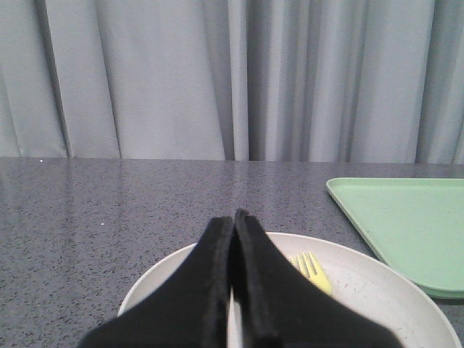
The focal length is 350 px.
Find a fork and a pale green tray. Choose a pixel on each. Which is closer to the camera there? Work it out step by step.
Fork: at (305, 262), depth ≈ 30.1 cm
Pale green tray: at (409, 219), depth ≈ 41.3 cm
Comparison: 30.1 < 41.3
Answer: fork
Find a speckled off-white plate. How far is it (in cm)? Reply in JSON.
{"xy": [366, 286], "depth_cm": 27.5}
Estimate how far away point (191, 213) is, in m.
0.427
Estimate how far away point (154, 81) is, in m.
0.628
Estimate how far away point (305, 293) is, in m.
0.072
